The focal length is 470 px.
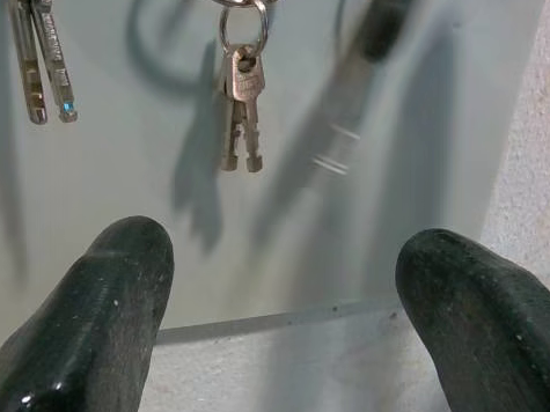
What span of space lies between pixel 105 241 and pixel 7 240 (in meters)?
0.078

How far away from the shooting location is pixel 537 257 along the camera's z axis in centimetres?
23.7

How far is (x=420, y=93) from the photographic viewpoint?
0.556ft

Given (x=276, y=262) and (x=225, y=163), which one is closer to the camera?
(x=225, y=163)

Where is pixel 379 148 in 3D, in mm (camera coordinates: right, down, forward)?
(38, -21, 174)

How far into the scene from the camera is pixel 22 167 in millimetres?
135

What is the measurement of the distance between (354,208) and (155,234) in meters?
0.102

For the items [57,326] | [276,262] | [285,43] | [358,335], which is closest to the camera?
[57,326]

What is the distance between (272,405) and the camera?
0.219 metres

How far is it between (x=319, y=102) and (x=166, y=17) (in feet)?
0.182

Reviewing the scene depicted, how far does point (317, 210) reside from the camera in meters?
0.177

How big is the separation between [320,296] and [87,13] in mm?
135

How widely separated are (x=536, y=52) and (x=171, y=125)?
0.456 ft

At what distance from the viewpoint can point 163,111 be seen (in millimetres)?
142

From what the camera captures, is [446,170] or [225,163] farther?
[446,170]

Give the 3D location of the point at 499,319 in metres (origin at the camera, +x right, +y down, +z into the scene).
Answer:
(0.032, 0.016, 0.069)

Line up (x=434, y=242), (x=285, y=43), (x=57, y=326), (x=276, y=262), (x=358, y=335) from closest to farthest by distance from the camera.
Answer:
(x=57, y=326), (x=434, y=242), (x=285, y=43), (x=276, y=262), (x=358, y=335)

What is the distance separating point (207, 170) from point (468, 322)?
99 mm

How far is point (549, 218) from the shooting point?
22.6 cm

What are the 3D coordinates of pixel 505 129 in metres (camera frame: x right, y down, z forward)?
(0.092, -0.031, 0.192)

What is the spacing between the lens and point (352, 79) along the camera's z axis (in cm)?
15.8

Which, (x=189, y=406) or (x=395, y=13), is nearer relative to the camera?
(x=395, y=13)

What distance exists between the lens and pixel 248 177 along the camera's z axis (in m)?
0.161
